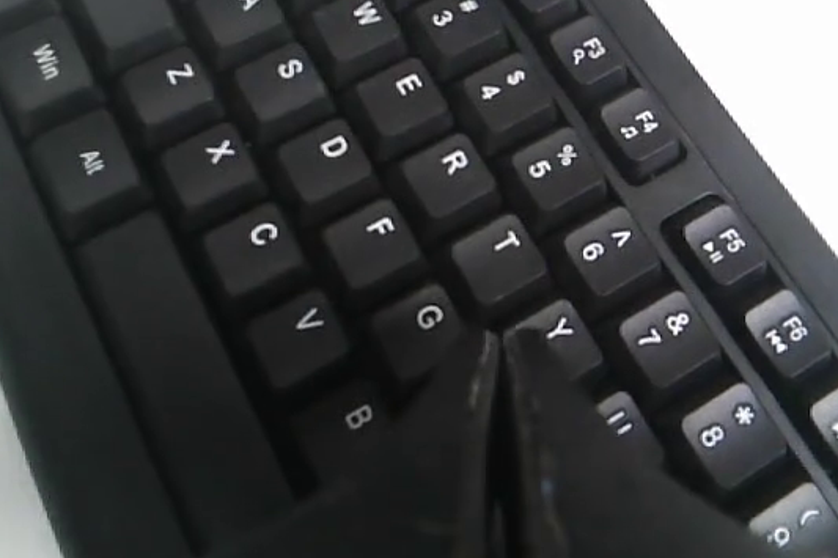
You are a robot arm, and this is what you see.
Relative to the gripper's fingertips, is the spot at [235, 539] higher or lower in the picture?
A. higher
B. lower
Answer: B. lower
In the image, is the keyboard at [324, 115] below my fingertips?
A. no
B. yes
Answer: A. no
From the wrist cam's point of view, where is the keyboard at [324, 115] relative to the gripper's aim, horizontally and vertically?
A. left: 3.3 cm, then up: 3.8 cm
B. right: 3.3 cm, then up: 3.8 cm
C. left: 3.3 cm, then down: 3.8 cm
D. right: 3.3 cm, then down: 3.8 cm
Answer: A. left: 3.3 cm, then up: 3.8 cm
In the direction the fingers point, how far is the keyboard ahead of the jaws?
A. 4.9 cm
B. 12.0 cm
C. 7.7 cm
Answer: A. 4.9 cm
